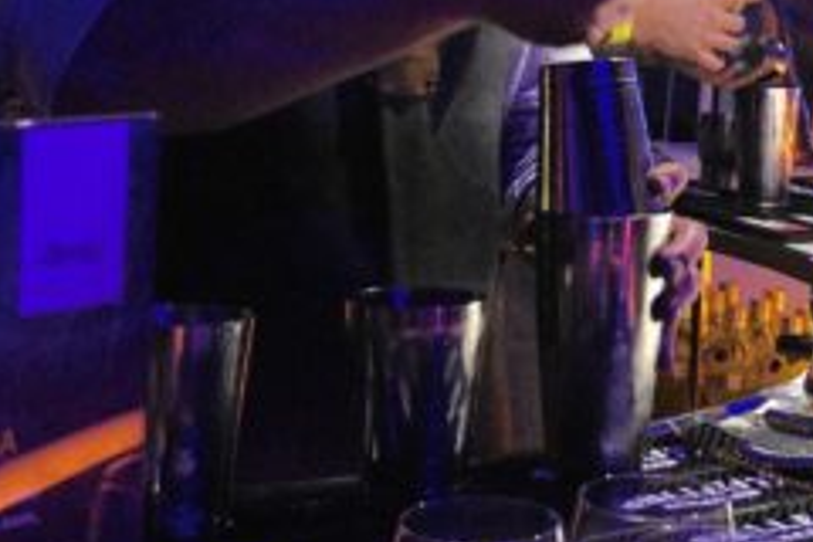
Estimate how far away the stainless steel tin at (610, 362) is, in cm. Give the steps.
Endpoints: (605, 218), (588, 477)
Actual size ~ 19.2 cm
Size in pixels = sqrt((605 - 588)**2 + (477 - 218)**2) = 260 px
Focal length ~ 1720 px
Distance = focal length * actual size / size in pixels = 1720 * 19.2 / 260 = 127.0 cm
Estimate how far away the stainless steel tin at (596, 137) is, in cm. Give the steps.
Endpoints: (596, 56), (595, 218)
Actual size ~ 12.2 cm
Size in pixels = sqrt((596 - 595)**2 + (218 - 56)**2) = 162 px
Distance = focal length * actual size / size in pixels = 1720 * 12.2 / 162 = 129.5 cm
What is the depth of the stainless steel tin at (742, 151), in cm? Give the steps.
Endpoints: (754, 81), (754, 207)
Actual size ~ 24.1 cm
Size in pixels = 207 - 81 = 126 px
Distance = focal length * actual size / size in pixels = 1720 * 24.1 / 126 = 329.0 cm
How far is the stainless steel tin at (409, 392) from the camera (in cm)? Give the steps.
Endpoints: (407, 288), (428, 497)
Actual size ~ 14.6 cm
Size in pixels = sqrt((428 - 407)**2 + (497 - 288)**2) = 210 px
Distance = focal length * actual size / size in pixels = 1720 * 14.6 / 210 = 119.6 cm
